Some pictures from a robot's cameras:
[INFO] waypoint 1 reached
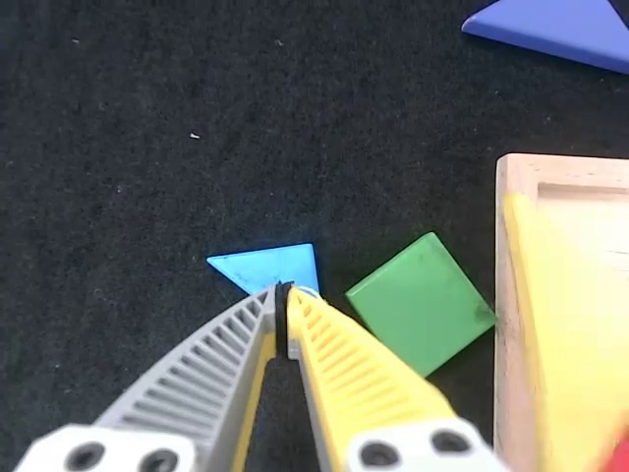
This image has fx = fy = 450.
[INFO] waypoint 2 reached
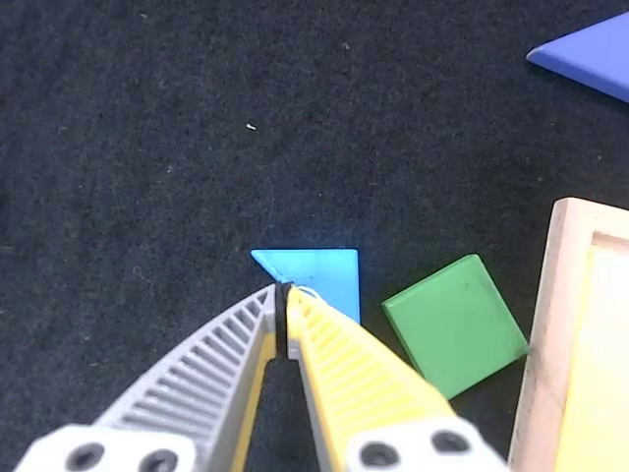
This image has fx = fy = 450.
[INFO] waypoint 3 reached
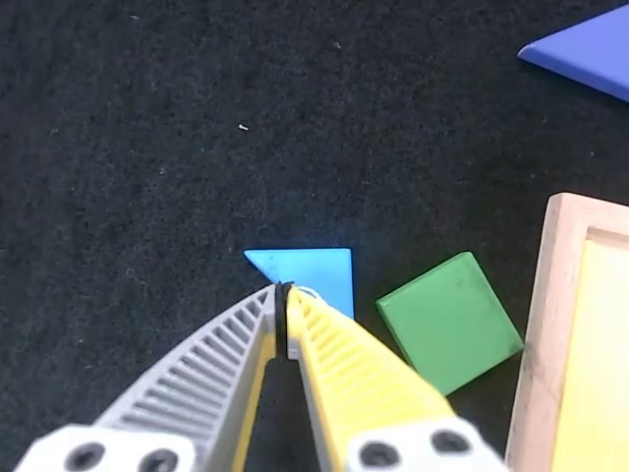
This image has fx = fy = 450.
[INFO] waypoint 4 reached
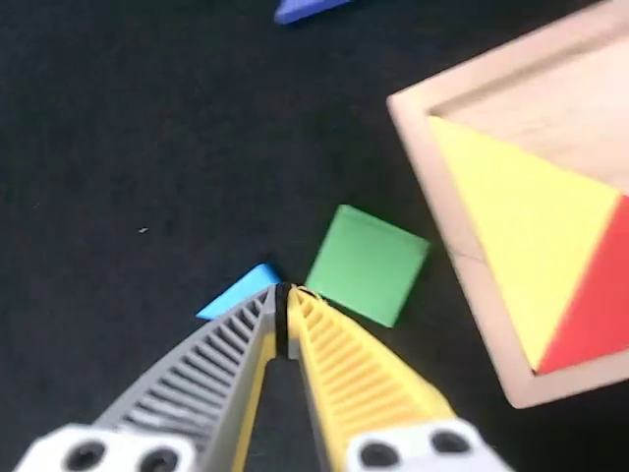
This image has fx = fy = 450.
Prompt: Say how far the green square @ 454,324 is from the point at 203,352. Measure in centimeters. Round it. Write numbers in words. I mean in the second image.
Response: eight centimetres

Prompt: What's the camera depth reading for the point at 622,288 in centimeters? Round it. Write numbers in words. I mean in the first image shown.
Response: fifteen centimetres

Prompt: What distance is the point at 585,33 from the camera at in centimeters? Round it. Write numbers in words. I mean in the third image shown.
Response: sixteen centimetres

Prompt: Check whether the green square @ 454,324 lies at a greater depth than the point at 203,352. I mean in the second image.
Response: yes

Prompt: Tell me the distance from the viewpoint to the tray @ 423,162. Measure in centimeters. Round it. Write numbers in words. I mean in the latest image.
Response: sixteen centimetres

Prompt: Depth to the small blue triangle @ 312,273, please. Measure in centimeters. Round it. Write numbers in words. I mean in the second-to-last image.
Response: fourteen centimetres

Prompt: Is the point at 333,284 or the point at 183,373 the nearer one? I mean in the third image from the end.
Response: the point at 183,373

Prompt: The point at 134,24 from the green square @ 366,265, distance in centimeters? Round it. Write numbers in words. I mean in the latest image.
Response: fourteen centimetres

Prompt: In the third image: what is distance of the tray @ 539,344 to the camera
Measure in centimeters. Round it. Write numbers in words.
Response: fifteen centimetres

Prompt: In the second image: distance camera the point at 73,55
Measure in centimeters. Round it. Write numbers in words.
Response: fifteen centimetres

